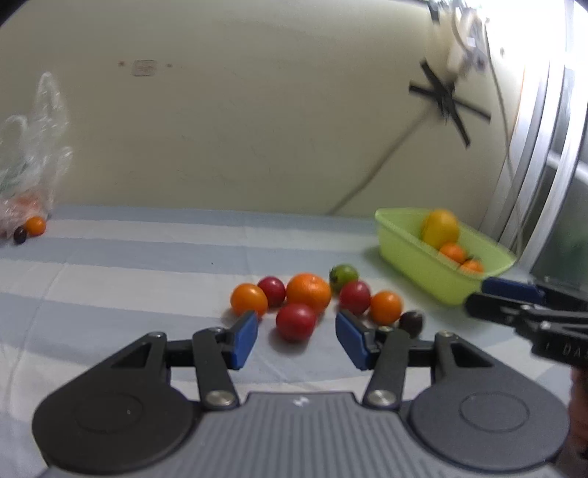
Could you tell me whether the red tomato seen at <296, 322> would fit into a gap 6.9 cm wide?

Yes.

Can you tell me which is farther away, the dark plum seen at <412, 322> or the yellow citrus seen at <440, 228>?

The yellow citrus.

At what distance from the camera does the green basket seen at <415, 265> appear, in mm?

288 mm.

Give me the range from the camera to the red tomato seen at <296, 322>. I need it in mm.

194 mm.

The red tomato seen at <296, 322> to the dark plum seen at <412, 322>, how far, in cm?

10.3 cm.

